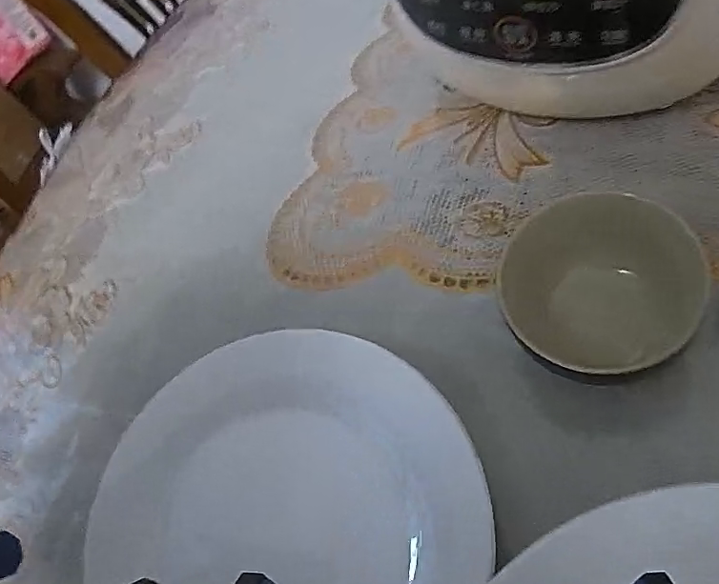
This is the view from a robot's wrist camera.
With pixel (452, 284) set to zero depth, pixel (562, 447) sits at -2in.
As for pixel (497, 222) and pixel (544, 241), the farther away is pixel (497, 222).
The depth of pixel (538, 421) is 7in.
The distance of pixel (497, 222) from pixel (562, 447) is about 4in.
